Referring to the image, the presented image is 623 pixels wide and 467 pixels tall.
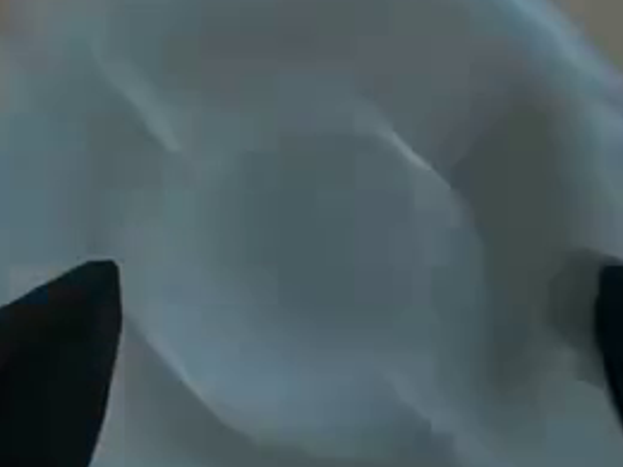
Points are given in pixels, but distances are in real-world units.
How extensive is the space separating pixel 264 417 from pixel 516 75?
0.405ft

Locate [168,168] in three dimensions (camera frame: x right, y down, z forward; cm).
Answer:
(-4.4, -2.0, 23.6)

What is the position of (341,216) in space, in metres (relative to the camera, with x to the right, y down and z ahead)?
(0.008, -0.005, 0.226)

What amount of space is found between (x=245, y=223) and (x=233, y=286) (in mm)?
19

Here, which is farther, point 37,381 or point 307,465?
point 307,465

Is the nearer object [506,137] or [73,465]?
[73,465]

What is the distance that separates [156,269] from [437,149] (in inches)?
3.65

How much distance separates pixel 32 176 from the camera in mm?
246

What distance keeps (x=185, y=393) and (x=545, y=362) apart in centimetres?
10.6

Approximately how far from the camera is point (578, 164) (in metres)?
0.21

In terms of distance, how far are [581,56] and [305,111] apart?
0.08 m

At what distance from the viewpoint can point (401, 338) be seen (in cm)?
22.6

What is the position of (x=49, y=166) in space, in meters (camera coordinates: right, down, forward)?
(-0.084, -0.022, 0.245)

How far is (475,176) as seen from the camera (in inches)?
8.51

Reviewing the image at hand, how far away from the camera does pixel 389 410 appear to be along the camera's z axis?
22.9 cm

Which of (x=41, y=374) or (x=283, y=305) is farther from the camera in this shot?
(x=283, y=305)

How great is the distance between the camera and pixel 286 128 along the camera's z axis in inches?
8.91

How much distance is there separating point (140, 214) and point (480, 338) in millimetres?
108

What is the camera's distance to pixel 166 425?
245 mm

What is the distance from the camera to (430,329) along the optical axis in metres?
0.22

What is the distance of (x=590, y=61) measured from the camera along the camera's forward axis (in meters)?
0.21
